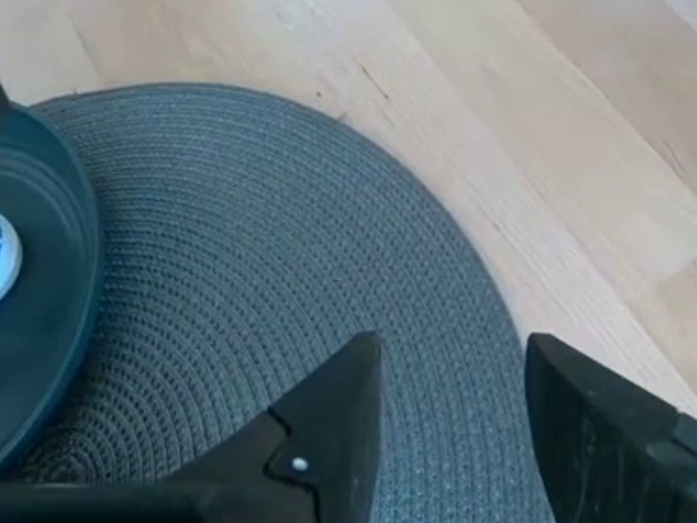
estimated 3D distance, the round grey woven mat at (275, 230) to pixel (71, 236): 93 mm
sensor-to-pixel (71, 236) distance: 280 mm
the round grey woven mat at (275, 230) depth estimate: 262 mm
